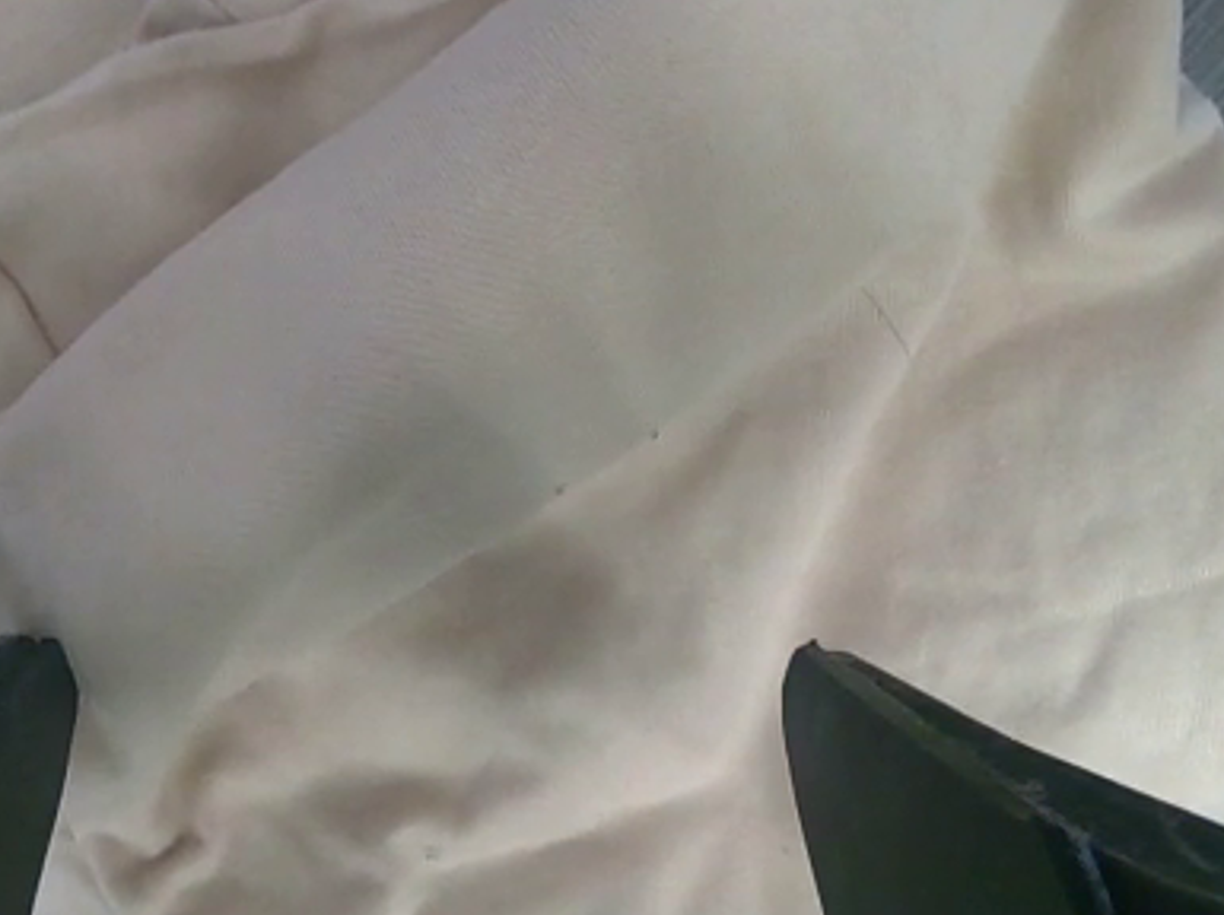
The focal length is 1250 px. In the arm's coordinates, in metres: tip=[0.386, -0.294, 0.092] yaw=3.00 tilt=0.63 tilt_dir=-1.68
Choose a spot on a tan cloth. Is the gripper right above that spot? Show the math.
Tan cloth: pixel (526, 243)
Spot straight below the gripper: (434, 579)
Error right in the image: about 0.011 m
Error up in the image: about 0.050 m
Image right, in the arm's axes = (cos(yaw), sin(yaw)) = (cos(3.00), sin(3.00)) = (-0.990, 0.141)
Image up, in the arm's axes = (-sin(yaw), cos(yaw)) = (-0.141, -0.990)
Move = error right * image right + error up * image up = 0.011 * (-0.990, 0.141) + 0.050 * (-0.141, -0.990) = (-0.018, -0.048) m
New position = tip + move = (0.386, -0.294) + (-0.018, -0.048) = (0.368, -0.342) m
Length of the move = sqrt((-0.018)^2 + (-0.048)^2) = 0.051 m
Lined up (within 0.02 m)? 0.051 >= 0.02, so no
